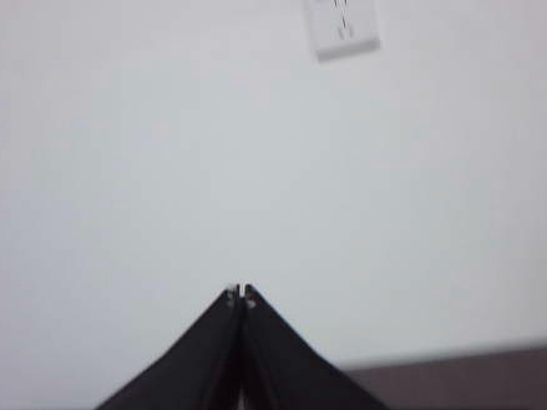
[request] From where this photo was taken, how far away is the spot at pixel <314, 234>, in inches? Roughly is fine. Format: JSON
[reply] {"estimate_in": 33}
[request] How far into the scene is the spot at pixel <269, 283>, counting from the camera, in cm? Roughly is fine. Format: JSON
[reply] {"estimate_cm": 84}
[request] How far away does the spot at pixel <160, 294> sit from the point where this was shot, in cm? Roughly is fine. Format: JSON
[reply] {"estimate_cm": 85}
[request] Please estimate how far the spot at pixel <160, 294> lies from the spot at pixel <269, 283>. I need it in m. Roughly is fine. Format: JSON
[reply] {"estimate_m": 0.17}
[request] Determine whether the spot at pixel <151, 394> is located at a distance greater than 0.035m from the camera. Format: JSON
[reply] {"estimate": true}
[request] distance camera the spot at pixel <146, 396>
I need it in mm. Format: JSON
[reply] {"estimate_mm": 83}
